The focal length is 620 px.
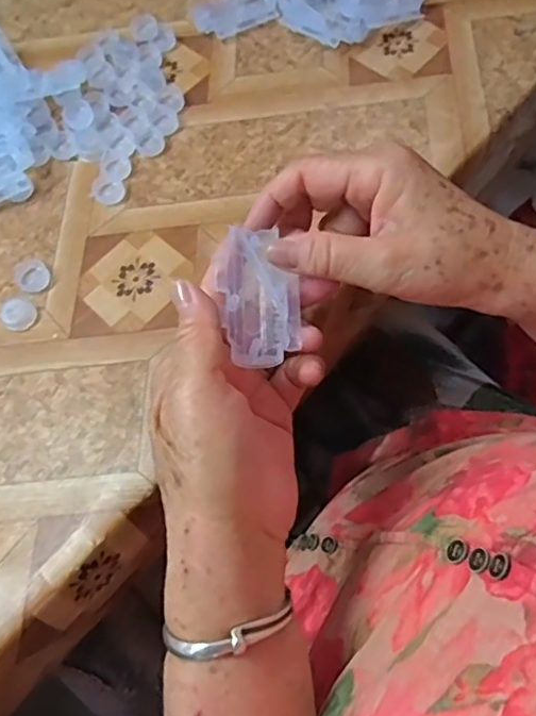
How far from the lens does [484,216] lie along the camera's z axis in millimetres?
282

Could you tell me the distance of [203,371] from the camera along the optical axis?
25.9 cm

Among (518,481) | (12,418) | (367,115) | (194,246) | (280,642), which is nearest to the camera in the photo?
(280,642)

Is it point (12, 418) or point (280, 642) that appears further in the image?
point (12, 418)

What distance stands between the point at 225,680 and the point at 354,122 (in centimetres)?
35.7

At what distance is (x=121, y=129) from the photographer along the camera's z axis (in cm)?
44.0

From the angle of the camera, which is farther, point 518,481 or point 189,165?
point 189,165

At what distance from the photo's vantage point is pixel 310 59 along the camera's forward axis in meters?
0.463

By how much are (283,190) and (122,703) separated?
13.56 inches

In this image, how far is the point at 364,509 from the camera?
0.387 metres

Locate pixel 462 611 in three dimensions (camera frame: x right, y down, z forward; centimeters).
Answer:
(8.1, 10.5, 25.7)

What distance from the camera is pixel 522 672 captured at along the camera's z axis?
0.695 feet

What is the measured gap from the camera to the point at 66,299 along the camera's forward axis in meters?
0.387

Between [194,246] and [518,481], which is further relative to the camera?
[194,246]

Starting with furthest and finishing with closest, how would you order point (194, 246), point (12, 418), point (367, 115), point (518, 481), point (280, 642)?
point (367, 115), point (194, 246), point (12, 418), point (518, 481), point (280, 642)

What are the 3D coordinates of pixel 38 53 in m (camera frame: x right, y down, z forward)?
(-0.179, -0.237, 0.486)

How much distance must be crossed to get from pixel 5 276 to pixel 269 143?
7.73 inches

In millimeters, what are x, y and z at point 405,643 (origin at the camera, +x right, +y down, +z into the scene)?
(60, 125, 271)

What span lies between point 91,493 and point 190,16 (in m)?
0.376

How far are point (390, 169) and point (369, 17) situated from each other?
0.239m

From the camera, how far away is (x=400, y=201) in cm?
28.2

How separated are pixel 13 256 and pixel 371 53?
0.972 ft

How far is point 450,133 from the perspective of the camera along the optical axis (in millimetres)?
422
